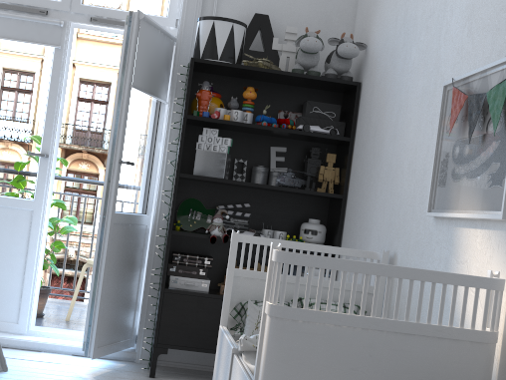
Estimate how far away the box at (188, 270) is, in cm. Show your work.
Edge pixels: (168, 269), (207, 273)
Real span ~ 21.4 cm
Span in pixels = sqrt((207 - 168)**2 + (273 - 269)**2) = 39 px
Focal length ~ 880 px
Distance = focal length * real span / span in pixels = 880 * 21.4 / 39 = 482.9 cm
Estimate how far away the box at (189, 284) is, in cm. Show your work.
Edge pixels: (169, 281), (209, 286)
Real span ~ 22.1 cm
Span in pixels = sqrt((209 - 169)**2 + (286 - 281)**2) = 40 px
Distance = focal length * real span / span in pixels = 880 * 22.1 / 40 = 486.2 cm
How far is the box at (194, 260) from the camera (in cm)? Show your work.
Edge pixels: (171, 258), (211, 262)
Real span ~ 21.8 cm
Span in pixels = sqrt((211 - 171)**2 + (262 - 258)**2) = 40 px
Distance = focal length * real span / span in pixels = 880 * 21.8 / 40 = 479.6 cm
